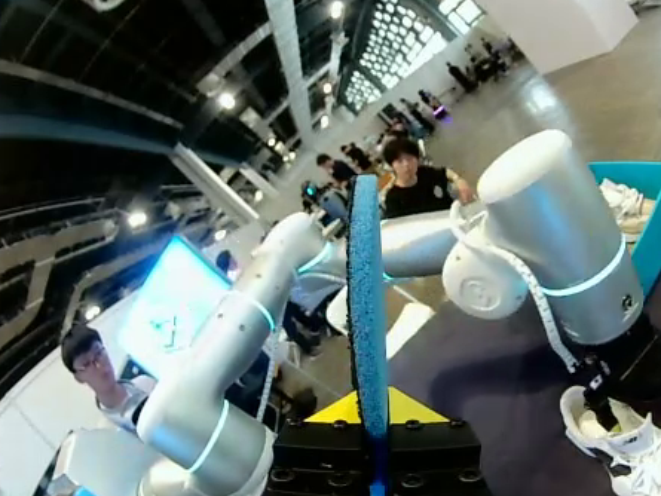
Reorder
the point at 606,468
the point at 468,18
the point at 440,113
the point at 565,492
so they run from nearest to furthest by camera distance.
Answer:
the point at 606,468, the point at 565,492, the point at 468,18, the point at 440,113

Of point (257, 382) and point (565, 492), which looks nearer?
point (565, 492)

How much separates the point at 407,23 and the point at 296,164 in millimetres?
4492

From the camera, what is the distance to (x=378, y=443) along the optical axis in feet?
0.248

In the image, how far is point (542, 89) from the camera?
3945 millimetres

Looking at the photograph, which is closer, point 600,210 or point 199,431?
point 600,210

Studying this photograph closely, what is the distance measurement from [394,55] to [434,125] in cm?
209.7

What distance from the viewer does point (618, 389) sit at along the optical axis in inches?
7.76

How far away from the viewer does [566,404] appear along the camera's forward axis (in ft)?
1.045

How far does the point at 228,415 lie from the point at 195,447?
0.211ft

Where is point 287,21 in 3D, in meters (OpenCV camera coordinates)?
(-1.048, -4.525, 5.037)

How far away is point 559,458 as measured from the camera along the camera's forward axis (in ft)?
1.070

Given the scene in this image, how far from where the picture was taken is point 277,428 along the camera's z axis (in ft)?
9.167

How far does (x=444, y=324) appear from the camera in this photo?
0.898m

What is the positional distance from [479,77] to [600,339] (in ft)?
26.171

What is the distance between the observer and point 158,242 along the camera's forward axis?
6.940 m

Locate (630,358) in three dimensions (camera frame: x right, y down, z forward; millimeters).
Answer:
(294, 105, 187)
